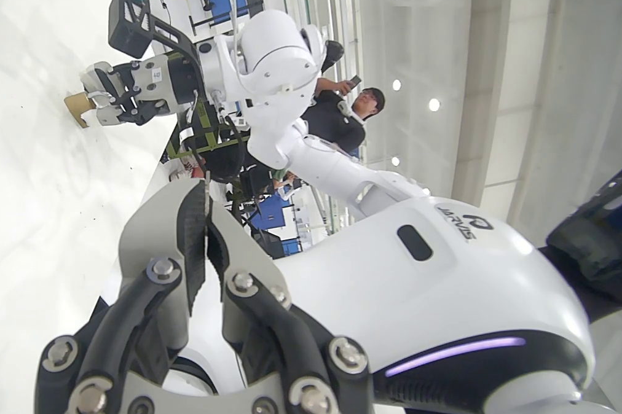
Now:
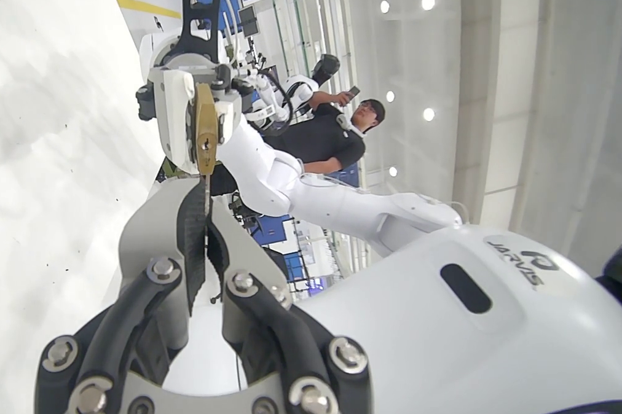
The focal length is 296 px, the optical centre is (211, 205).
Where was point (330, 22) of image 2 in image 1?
[339, 6]
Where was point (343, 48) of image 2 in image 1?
[350, 33]
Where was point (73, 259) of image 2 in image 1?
[100, 210]
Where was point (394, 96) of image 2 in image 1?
[401, 85]
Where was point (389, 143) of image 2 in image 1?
[393, 132]
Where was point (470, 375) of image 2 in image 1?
[409, 306]
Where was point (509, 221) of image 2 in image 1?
[507, 214]
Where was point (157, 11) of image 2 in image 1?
out of view
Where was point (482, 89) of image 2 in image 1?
[488, 80]
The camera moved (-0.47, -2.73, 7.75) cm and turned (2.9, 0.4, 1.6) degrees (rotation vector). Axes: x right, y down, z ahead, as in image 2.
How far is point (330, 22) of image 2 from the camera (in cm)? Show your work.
In image 1: (339, 6)
Lens distortion: too large to triangulate
Depth ≈ 478.5 cm
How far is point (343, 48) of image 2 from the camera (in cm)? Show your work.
In image 1: (350, 33)
Lens distortion: small
Without the rotation = (350, 33) rotated by (-2.9, -0.4, -1.6) degrees = (339, 49)
Shift in x = 339 - 343 = -4 px, too small to triangulate
Depth ≈ 495.5 cm
